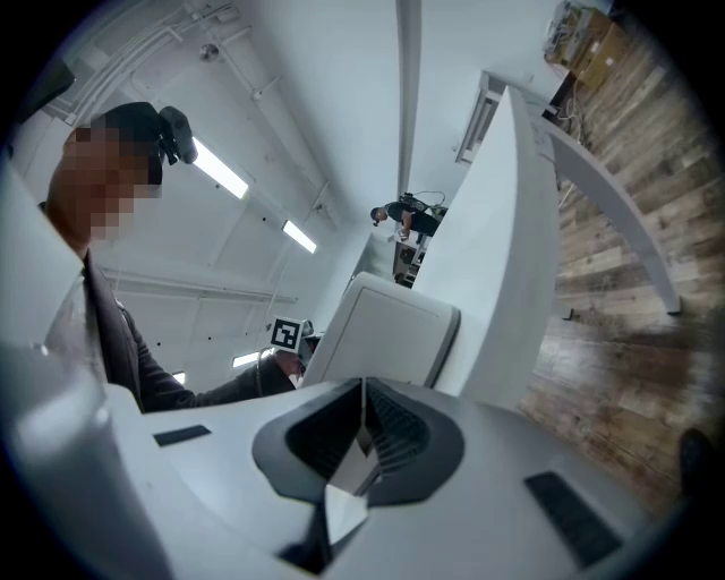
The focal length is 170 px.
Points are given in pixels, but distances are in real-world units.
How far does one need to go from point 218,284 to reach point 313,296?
8.348 feet

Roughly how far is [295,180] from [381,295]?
356.4 centimetres

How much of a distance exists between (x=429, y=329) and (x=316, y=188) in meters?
3.81

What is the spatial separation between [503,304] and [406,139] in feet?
8.86

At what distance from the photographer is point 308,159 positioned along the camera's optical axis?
2.52 m

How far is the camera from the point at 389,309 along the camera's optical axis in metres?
0.12

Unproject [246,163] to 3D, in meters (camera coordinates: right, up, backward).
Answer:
(-1.651, 1.817, -1.778)

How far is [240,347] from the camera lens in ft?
11.29

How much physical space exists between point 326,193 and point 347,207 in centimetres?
71.5

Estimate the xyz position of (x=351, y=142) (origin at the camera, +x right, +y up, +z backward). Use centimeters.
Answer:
(-18.2, 222.1, -203.4)

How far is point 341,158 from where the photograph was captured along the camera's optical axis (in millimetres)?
2434

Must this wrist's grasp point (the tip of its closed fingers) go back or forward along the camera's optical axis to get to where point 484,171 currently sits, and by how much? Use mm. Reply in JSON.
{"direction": "forward", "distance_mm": 74}

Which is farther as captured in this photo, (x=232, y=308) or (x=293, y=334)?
(x=232, y=308)

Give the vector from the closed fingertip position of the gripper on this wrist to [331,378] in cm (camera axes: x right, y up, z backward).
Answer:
(-1.7, -1.0, -1.0)

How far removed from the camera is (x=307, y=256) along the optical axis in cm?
435.6

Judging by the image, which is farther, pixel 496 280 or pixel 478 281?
pixel 478 281

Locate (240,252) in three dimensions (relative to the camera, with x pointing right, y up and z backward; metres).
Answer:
(-2.120, 0.705, -2.531)

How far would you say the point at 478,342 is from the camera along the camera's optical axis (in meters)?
0.08

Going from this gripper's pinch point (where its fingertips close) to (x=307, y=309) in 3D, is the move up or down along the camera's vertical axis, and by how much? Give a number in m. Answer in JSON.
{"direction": "down", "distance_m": 0.420}

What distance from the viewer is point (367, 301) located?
0.395ft

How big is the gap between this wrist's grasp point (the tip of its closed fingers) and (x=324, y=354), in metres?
0.03

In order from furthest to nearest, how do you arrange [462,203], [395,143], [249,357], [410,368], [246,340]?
[246,340]
[249,357]
[395,143]
[462,203]
[410,368]

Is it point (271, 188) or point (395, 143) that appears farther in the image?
point (271, 188)

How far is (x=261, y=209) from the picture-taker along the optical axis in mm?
2478

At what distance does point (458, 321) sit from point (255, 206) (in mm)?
3241

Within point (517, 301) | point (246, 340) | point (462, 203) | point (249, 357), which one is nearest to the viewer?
point (517, 301)

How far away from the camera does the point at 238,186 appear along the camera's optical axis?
148.2cm
